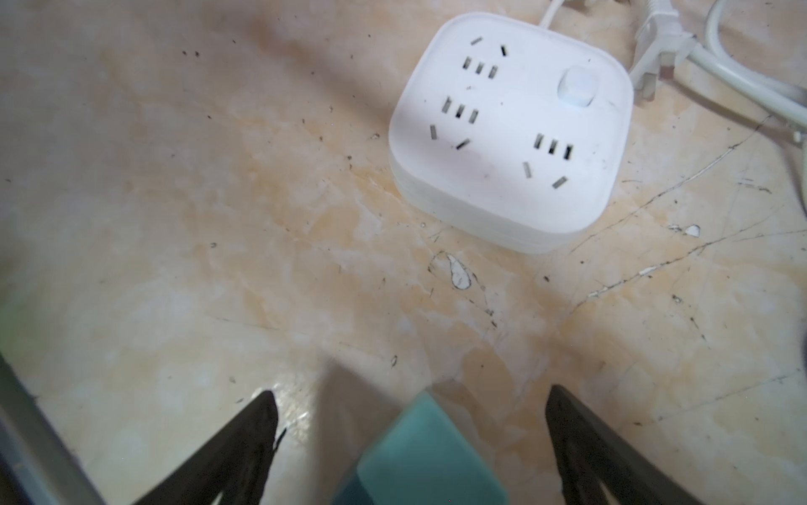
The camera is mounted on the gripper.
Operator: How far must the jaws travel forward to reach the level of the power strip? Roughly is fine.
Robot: about 0.07 metres
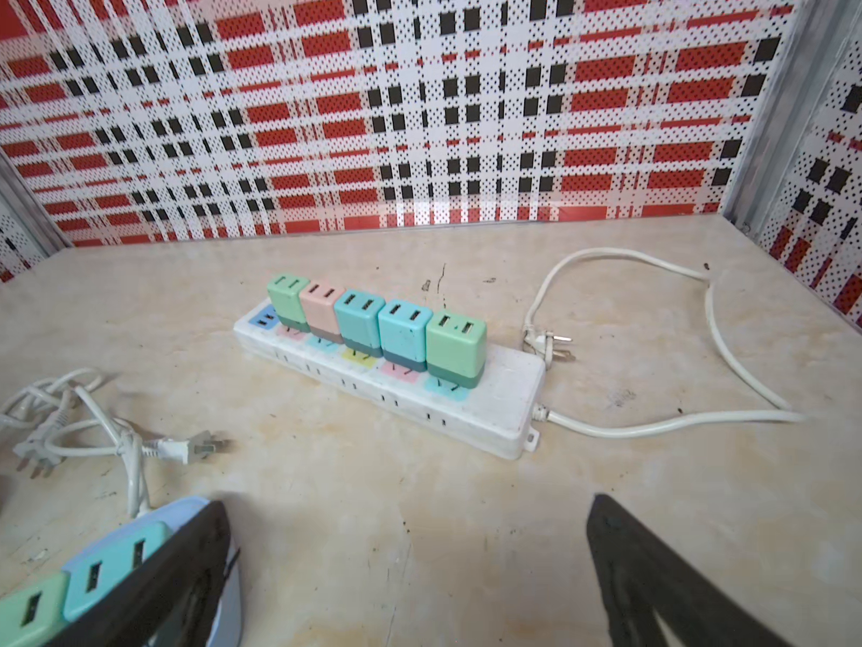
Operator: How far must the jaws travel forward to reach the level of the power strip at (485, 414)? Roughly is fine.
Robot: about 0.14 metres
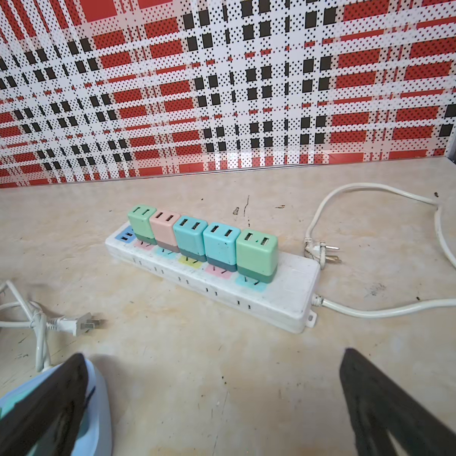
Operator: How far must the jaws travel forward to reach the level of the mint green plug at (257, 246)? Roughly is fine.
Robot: about 0.16 metres
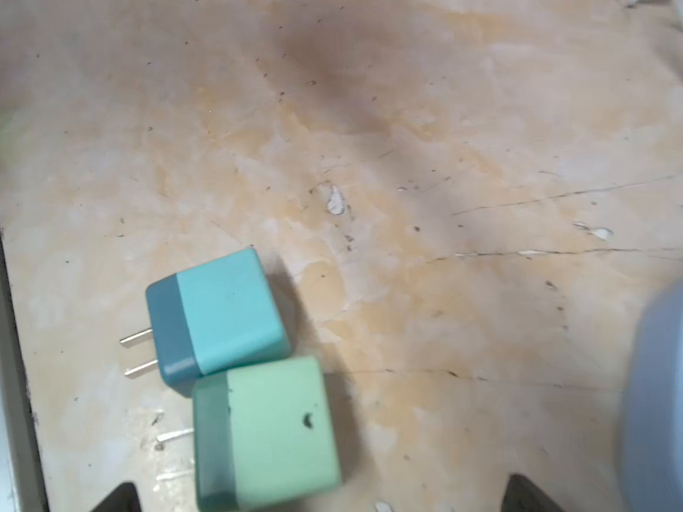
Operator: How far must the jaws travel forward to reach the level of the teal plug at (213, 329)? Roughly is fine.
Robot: about 0.06 metres
